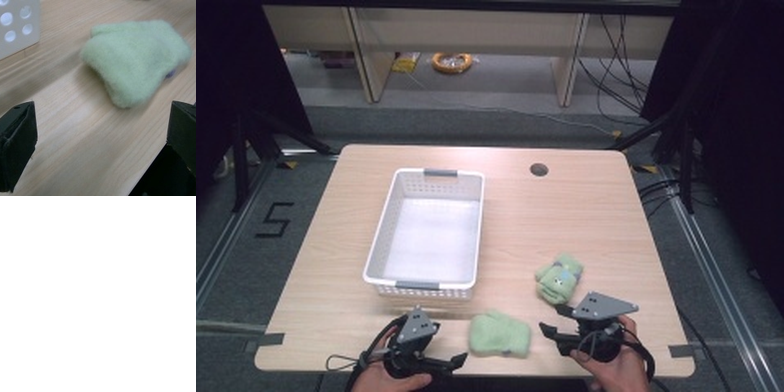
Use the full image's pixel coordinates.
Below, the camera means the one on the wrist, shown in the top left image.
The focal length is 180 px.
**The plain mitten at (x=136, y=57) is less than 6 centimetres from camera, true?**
No.

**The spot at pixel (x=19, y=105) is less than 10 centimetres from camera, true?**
Yes.

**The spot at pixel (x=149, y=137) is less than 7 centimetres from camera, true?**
No.

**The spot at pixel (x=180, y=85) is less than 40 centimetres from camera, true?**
Yes.

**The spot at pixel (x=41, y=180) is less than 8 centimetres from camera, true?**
No.

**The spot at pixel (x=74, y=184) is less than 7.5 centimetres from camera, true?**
No.

